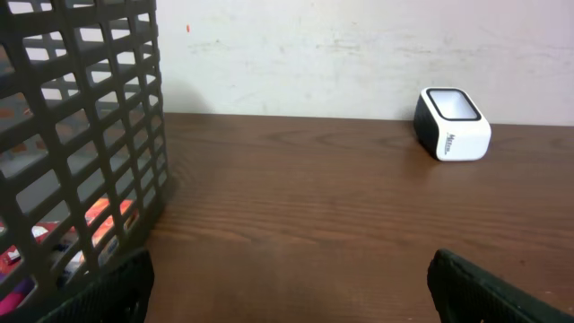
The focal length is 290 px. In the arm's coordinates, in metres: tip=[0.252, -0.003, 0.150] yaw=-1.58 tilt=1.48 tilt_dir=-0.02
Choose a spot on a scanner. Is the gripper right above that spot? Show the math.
Scanner: pixel (453, 125)
Going straight down, the gripper lands: below the image
Offset right in the image ≈ 0.257 m
Offset up in the image ≈ 0.347 m
Image right, in the arm's axes = (cos(yaw), sin(yaw)) = (cos(-1.58), sin(-1.58)) = (-0.009, -1.000)
Image up, in the arm's axes = (-sin(yaw), cos(yaw)) = (1.000, -0.009)
Move = offset right * image right + offset up * image up = 0.257 * (-0.009, -1.000) + 0.347 * (1.000, -0.009) = (0.345, -0.260) m
Goal = tip + move = (0.252, -0.003) + (0.345, -0.260) = (0.597, -0.263) m
Distance to move = sqrt(0.345^2 + (-0.260)^2) = 0.432 m
Lined up (within 0.02 m)? 0.432 >= 0.02, so no
